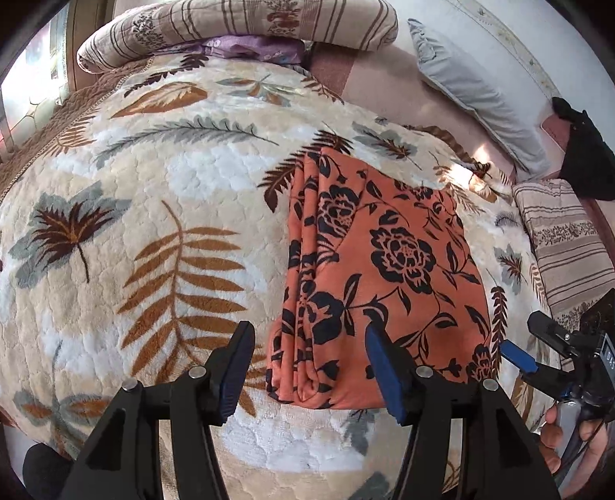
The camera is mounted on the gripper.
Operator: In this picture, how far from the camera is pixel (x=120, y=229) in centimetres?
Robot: 16.7
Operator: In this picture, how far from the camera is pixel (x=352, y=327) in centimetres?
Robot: 15.0
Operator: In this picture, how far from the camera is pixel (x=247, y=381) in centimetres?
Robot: 14.7
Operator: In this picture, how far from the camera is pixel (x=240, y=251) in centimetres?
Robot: 20.3
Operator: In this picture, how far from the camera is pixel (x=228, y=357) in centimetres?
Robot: 8.1
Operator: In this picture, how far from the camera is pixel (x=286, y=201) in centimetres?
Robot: 25.4
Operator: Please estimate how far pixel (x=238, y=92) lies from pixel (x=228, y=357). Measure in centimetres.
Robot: 44.2
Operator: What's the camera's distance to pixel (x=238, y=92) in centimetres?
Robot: 35.7
